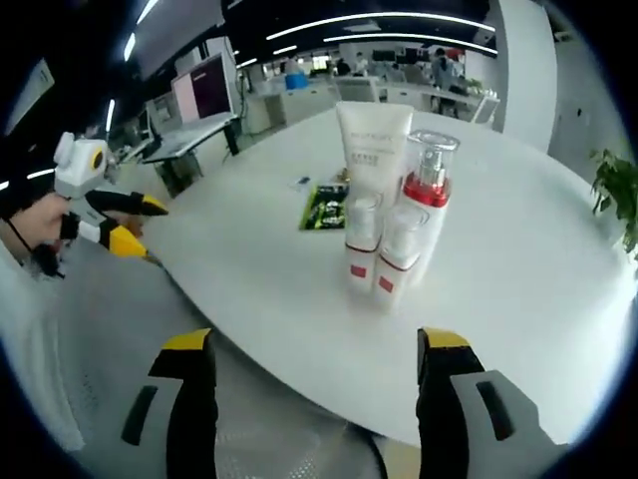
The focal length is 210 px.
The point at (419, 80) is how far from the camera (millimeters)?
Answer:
Around 2740 millimeters.
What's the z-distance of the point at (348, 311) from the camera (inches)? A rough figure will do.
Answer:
Around 9 inches.
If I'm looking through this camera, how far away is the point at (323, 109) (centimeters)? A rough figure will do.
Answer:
Around 227 centimeters.
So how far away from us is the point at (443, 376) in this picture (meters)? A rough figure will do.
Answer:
Around 0.06 meters.
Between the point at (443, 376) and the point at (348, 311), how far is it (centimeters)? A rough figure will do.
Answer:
Around 16 centimeters.
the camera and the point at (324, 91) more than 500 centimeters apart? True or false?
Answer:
False.
